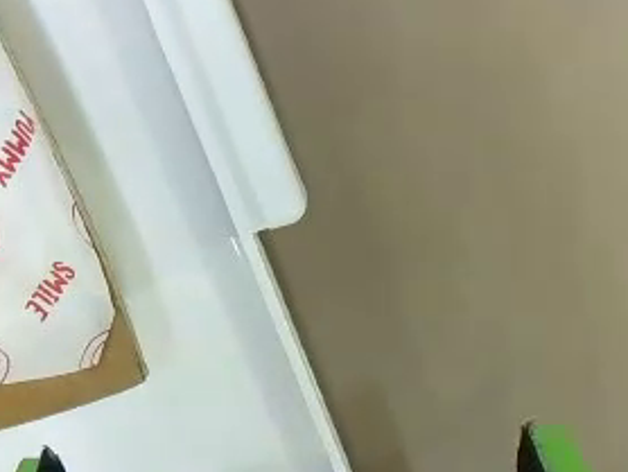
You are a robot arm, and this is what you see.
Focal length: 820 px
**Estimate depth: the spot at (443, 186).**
Roughly 22.6 cm.

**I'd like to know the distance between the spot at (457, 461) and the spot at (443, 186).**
About 9.7 cm.

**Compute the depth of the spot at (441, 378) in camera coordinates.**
25.1 cm, roughly.

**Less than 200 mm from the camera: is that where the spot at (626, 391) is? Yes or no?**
No.

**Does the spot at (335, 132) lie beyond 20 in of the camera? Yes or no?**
No.

